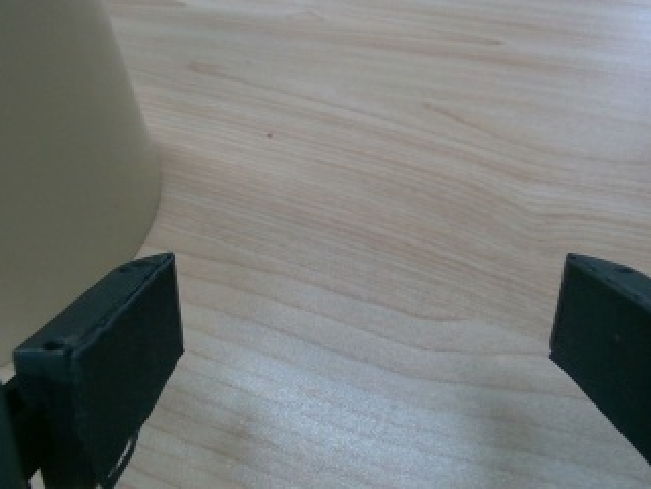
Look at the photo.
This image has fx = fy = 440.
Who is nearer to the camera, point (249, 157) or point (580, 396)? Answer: Point (580, 396).
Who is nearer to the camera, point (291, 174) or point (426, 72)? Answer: Point (291, 174).
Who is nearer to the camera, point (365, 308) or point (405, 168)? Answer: Point (365, 308).
